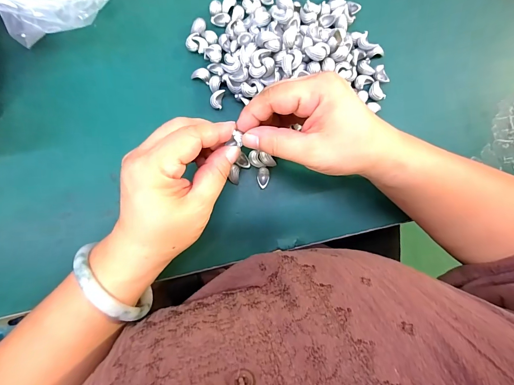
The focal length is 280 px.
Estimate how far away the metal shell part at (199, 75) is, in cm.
28.9
